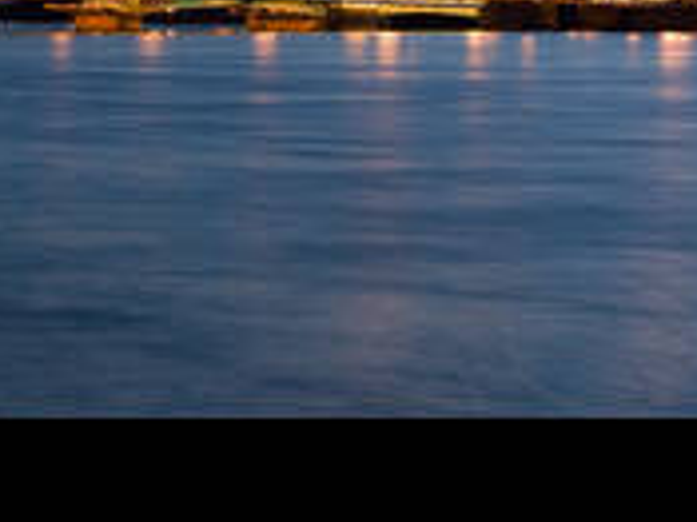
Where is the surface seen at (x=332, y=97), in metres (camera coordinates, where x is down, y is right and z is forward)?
(-2.35, -0.21, 61.44)

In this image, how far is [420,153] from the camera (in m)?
39.0

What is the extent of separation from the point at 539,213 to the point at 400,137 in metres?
15.5

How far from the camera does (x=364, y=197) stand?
3012 centimetres

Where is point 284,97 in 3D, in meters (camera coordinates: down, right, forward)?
(-2.36, -0.89, 61.76)

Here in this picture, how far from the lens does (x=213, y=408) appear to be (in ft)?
47.9

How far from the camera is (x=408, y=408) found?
1461 centimetres

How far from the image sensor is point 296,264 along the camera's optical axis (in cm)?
2267

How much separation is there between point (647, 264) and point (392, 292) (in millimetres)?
2797

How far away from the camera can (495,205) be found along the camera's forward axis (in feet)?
95.8

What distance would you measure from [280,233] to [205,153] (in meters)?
13.6

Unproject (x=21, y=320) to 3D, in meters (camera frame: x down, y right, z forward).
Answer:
(0.26, -1.41, 18.94)

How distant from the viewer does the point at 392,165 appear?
36.1 meters

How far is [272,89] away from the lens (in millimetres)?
67029

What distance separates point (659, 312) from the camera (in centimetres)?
1939
